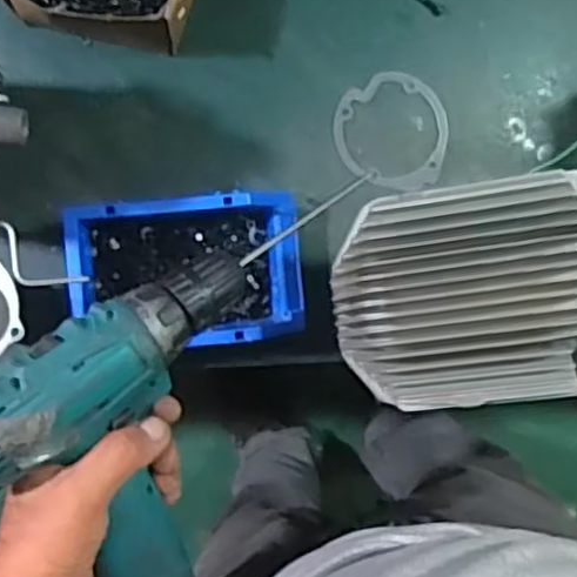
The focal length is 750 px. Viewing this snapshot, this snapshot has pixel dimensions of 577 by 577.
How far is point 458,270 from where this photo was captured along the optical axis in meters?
0.448

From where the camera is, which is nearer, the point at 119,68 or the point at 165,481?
the point at 165,481

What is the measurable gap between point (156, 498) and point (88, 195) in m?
0.294

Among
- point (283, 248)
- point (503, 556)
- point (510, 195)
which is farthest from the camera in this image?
point (283, 248)

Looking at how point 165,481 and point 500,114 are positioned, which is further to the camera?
point 500,114

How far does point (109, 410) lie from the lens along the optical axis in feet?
1.355

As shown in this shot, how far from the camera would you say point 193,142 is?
0.643 m

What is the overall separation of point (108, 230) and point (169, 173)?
79 millimetres

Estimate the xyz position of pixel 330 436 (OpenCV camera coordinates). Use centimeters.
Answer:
(7.8, 27.3, 141.3)

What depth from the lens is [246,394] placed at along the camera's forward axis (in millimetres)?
1312

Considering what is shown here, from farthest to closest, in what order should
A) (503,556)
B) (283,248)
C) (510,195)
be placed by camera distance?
(283,248)
(510,195)
(503,556)

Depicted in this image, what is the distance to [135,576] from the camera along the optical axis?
17.13 inches

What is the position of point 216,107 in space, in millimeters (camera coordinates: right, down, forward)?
(-62, -156, 640)

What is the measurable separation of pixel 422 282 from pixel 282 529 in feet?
1.014

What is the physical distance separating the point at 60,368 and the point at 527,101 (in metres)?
0.480

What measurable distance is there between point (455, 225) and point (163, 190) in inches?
11.37

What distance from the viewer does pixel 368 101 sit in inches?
25.79

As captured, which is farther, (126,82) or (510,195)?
(126,82)

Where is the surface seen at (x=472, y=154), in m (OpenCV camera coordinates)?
(0.162, -0.118, 0.662)

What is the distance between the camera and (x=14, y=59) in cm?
61.5

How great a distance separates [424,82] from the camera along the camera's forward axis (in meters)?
0.659

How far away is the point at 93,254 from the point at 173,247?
0.210ft

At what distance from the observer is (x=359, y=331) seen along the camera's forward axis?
46.2 cm
